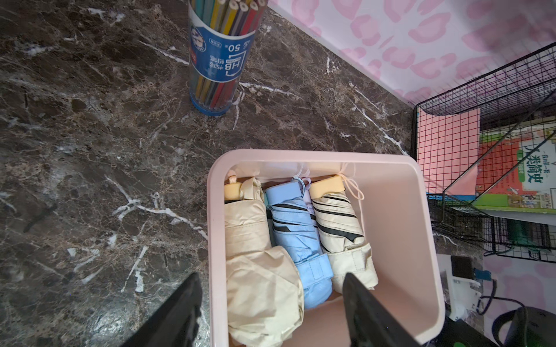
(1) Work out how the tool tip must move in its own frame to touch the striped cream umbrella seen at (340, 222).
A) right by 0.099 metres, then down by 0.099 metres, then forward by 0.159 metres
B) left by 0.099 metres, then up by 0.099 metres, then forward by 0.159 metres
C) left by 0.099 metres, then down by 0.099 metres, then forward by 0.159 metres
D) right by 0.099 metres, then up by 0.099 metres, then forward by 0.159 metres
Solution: A)
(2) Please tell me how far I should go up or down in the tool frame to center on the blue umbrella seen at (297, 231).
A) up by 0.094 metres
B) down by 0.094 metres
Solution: B)
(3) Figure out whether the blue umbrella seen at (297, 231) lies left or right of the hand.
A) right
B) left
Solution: A)
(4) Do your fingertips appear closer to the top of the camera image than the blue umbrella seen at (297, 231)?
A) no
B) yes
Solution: A)
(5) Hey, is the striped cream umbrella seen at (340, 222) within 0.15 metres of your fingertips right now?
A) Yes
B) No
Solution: B)
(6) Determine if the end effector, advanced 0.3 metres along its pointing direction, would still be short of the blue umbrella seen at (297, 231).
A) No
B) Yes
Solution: A)
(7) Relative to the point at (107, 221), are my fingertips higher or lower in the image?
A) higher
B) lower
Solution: B)
